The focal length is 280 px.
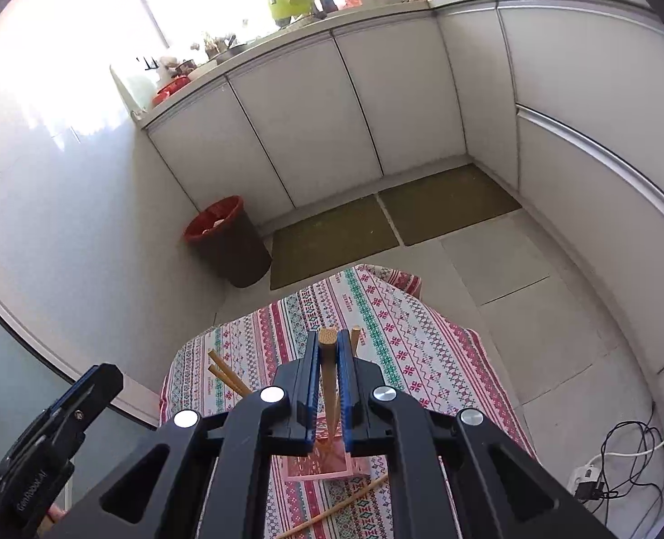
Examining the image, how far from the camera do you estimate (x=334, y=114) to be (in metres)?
0.93

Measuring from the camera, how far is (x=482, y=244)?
815 millimetres

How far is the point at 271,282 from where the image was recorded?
1054 millimetres

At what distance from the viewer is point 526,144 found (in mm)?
622

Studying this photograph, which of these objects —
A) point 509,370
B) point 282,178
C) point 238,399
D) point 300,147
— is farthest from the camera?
point 282,178

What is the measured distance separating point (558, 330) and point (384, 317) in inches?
19.76

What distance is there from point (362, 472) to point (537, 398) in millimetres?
472

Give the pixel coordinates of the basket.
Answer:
(320,465)

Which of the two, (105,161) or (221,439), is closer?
(221,439)

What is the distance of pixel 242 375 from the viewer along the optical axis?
0.47 m

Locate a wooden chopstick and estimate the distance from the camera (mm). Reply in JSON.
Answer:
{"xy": [329, 372], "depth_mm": 117}

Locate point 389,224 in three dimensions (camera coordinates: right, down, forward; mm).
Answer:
(220, -173, 1042)

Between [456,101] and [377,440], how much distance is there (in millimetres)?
1214

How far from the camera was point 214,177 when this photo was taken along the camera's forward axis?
1041 millimetres

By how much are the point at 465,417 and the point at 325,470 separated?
244 mm

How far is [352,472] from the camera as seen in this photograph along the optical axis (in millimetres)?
221

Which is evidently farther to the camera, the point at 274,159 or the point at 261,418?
the point at 274,159

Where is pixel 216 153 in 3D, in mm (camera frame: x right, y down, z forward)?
(-454, -462, 971)

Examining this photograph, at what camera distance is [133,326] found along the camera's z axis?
60.6cm
